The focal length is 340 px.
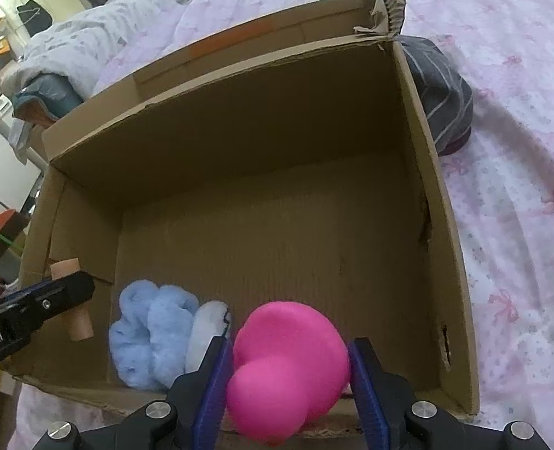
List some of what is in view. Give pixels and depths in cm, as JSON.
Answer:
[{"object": "pink rounded squishy toy", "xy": [285, 370], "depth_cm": 9.3}]

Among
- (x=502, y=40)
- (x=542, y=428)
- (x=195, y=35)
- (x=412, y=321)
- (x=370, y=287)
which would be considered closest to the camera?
(x=542, y=428)

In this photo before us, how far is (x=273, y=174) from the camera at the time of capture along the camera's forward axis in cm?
27.3

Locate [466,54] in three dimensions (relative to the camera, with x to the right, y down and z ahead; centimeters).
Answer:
(21.3, -20.4, 30.9)

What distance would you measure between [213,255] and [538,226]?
0.813 feet

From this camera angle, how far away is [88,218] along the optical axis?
0.280 metres

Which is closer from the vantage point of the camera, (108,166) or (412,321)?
(412,321)

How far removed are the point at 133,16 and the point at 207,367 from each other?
86.3 centimetres

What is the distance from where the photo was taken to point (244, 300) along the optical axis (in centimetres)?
23.5

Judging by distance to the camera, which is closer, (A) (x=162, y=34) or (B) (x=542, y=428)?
(B) (x=542, y=428)

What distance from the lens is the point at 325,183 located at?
25.3cm

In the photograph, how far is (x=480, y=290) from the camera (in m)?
0.182

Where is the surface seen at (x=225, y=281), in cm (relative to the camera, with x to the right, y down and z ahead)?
(-3.9, 4.2, 24.8)

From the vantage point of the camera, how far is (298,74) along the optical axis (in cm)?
18.2

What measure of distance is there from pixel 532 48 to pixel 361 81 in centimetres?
30.9

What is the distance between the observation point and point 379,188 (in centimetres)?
23.5

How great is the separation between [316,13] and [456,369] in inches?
13.28

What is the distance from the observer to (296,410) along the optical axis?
8.7 centimetres
